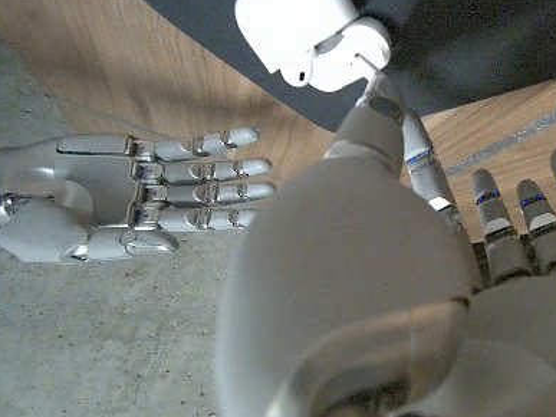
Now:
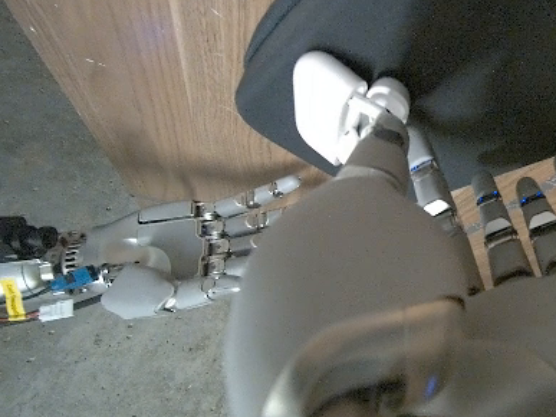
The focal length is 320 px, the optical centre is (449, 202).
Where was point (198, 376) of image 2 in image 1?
[136, 301]
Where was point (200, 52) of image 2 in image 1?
out of view
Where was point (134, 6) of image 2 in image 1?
out of view
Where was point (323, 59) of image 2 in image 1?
moved
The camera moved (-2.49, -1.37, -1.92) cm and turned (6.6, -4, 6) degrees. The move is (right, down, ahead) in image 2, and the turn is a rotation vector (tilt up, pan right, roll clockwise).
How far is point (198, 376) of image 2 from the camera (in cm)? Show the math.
Same point in image 1: (136, 301)
Lens distortion: small, but non-square pixels can throw off triangulation
Depth: about 63.4 cm
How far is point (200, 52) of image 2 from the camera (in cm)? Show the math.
Same point in image 1: out of view, so can't triangulate
Depth: about 25.1 cm
